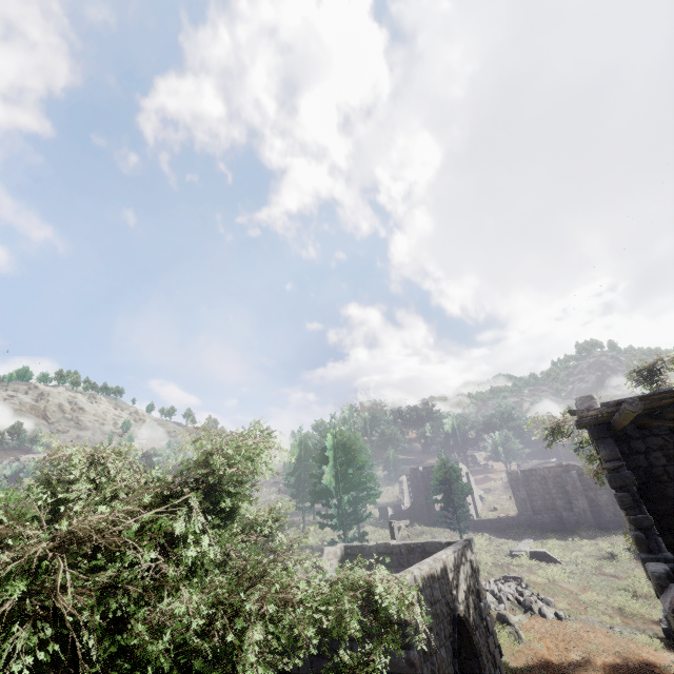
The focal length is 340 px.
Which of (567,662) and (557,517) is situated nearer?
(567,662)

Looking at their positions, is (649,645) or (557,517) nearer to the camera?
(649,645)

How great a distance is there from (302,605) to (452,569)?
8.04 metres

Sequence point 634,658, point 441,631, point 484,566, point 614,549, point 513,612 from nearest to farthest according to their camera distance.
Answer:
point 441,631, point 634,658, point 513,612, point 484,566, point 614,549

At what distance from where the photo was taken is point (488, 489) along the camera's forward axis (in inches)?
2119

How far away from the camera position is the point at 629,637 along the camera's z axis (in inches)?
594

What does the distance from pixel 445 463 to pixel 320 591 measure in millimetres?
28867

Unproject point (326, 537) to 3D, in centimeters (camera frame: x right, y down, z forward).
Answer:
(-105, 2104, 3534)

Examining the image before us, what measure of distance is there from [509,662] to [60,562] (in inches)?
681

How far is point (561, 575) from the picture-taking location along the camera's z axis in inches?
869

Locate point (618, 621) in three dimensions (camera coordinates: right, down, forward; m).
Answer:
(13.73, 13.88, 16.42)

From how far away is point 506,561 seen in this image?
25078 millimetres

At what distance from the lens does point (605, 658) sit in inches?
520

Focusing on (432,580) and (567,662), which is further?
(567,662)

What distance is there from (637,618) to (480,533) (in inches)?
698

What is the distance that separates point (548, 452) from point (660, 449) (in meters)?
83.7

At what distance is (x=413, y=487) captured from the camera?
133 ft

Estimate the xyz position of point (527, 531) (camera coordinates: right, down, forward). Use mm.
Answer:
(18755, 19171, 33250)

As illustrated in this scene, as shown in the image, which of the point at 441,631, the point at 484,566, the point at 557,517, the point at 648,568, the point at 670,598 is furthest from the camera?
the point at 557,517

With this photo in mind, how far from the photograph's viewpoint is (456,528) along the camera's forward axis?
28.0 metres

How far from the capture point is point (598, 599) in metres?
18.8

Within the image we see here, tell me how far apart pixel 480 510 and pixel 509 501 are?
25.7 feet

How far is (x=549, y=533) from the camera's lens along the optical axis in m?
31.7
